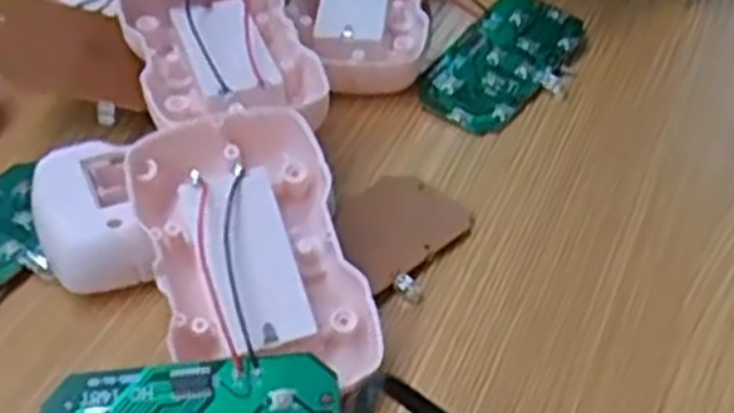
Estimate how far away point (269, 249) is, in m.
0.259
